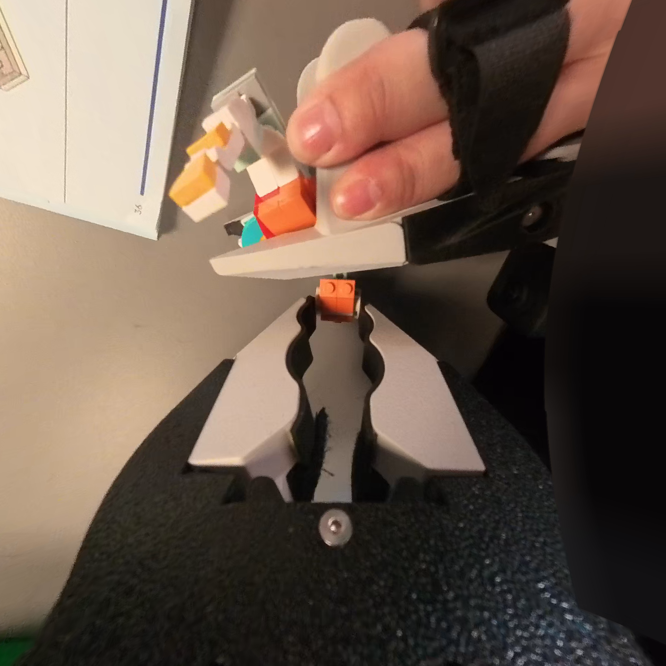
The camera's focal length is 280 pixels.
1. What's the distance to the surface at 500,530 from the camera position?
53 millimeters
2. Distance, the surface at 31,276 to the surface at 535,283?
233 millimeters
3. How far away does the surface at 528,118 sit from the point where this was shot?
64 millimeters
